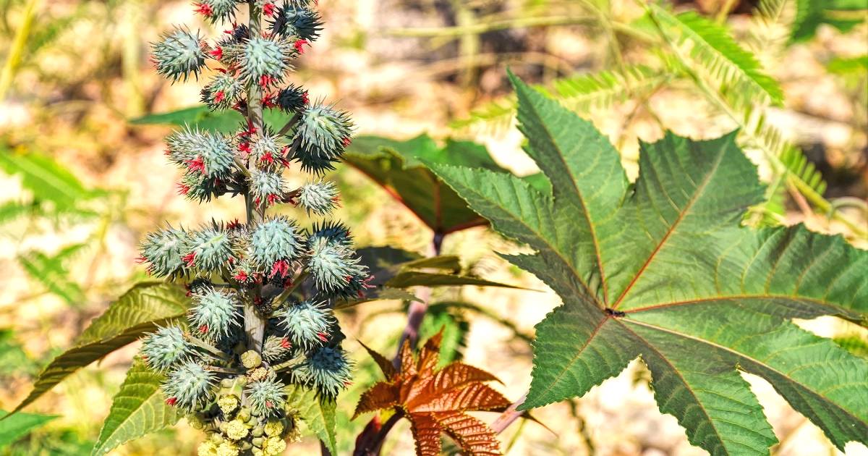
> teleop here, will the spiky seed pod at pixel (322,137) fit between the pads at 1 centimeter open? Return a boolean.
false
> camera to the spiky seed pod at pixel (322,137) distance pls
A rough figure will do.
37 centimeters
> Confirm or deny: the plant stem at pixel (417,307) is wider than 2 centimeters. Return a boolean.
false
